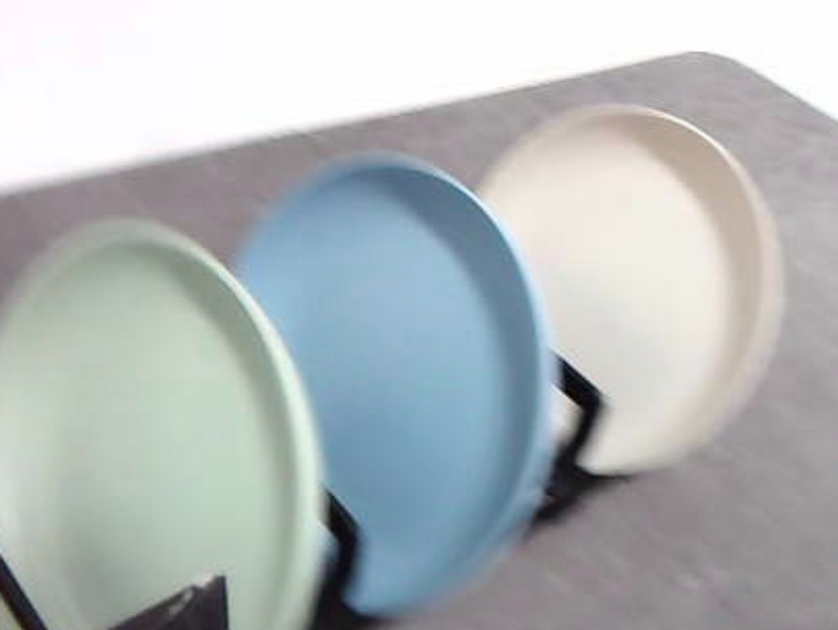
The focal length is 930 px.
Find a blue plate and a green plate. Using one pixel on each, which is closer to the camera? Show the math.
Blue plate: at (397, 294), depth ≈ 45.4 cm
Green plate: at (141, 459), depth ≈ 39.5 cm
Comparison: 39.5 < 45.4
Answer: green plate
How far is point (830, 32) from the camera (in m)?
1.259
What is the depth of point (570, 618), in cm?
48.5
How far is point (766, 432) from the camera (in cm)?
62.3
